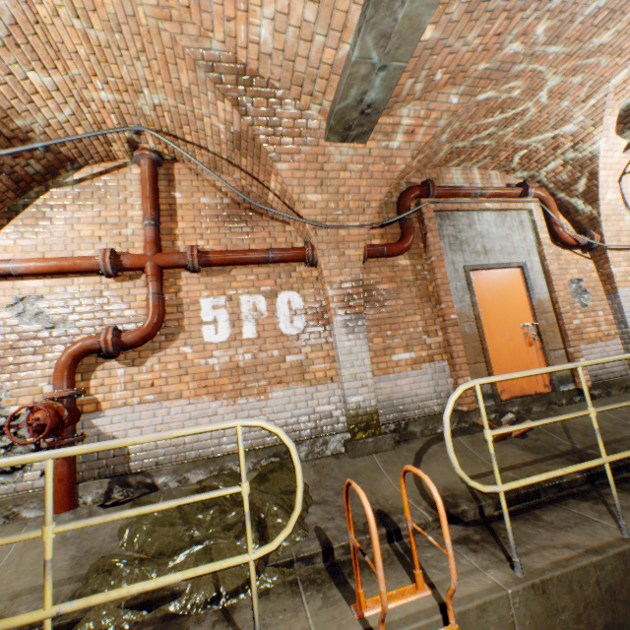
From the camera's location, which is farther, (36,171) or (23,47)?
(36,171)

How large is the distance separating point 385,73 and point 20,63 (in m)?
3.40

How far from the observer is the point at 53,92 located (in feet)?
10.6

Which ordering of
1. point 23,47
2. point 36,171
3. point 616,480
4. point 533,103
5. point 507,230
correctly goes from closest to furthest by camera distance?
point 23,47
point 616,480
point 36,171
point 533,103
point 507,230

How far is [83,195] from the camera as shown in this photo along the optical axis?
417cm

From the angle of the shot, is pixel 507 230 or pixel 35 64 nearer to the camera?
pixel 35 64

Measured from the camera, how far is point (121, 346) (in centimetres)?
375

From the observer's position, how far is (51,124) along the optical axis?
139 inches

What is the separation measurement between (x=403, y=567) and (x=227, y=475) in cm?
203

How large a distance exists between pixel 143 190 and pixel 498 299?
5.60 meters

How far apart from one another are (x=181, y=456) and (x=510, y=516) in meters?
3.53

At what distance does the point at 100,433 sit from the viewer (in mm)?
3674

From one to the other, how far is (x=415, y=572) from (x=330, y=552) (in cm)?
77

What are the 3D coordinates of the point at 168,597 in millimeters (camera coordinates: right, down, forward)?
(-1078, 2079, 2322)

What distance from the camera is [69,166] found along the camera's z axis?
411 cm

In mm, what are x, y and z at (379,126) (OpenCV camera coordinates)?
(805, -2353, 3932)

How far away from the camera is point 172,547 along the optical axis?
9.23 feet

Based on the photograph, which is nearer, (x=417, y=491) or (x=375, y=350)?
(x=417, y=491)

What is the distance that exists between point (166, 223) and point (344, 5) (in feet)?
10.3

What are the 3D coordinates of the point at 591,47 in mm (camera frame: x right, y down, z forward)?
(3205, -3102, 3656)

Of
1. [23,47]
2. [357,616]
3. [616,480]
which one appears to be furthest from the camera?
[616,480]

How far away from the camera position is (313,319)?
4520mm

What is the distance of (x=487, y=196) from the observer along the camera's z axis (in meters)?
5.57
